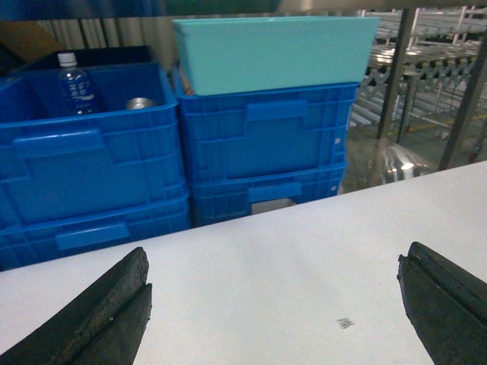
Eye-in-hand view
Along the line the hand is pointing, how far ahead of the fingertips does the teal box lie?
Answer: ~41.6cm
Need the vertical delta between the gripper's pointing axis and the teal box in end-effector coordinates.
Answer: up 1.0cm
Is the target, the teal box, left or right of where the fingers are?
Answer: left
